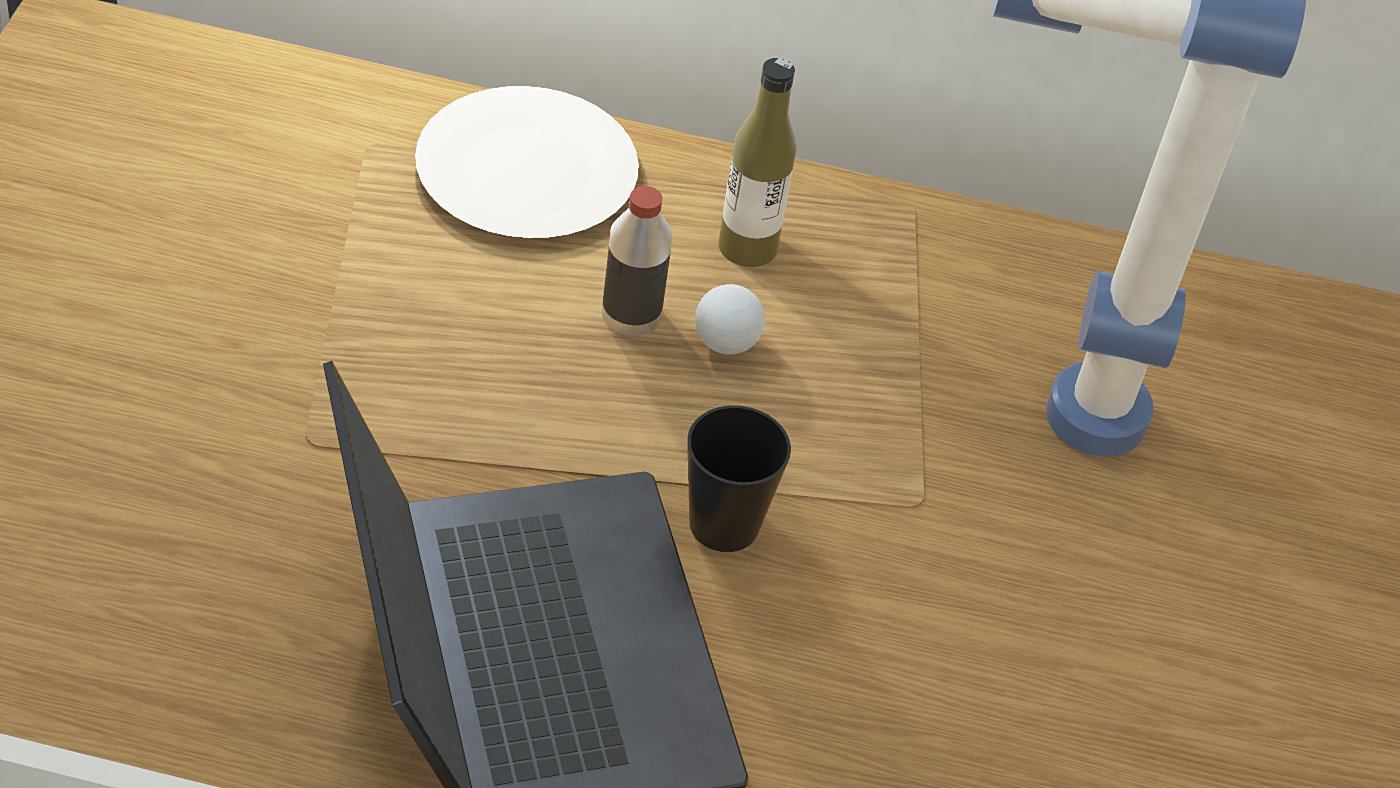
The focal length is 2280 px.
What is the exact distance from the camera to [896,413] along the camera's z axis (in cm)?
215.7

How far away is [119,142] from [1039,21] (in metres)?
0.920

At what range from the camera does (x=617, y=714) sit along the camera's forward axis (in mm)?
1883

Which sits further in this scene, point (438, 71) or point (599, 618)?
point (438, 71)

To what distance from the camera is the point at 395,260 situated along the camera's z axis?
2220 mm

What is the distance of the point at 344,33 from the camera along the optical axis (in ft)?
8.837

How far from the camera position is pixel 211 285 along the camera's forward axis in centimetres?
217.4

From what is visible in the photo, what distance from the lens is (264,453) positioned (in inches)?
80.49

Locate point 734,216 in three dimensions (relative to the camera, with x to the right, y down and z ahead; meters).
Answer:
(0.034, -0.173, 2.227)

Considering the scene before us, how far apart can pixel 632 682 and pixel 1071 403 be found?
20.67 inches

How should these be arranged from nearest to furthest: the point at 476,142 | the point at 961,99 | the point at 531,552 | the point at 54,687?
the point at 54,687, the point at 531,552, the point at 476,142, the point at 961,99

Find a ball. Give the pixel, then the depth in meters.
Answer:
(729, 319), 2.136 meters

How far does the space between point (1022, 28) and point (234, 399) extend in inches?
37.87

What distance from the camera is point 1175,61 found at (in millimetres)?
2474

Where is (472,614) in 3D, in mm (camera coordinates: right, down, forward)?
(-193, 187, 1933)

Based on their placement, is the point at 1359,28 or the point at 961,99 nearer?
the point at 1359,28

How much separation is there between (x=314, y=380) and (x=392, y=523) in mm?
285

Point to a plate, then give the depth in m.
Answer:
[526,162], 2.327 m

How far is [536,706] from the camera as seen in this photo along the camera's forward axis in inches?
73.96
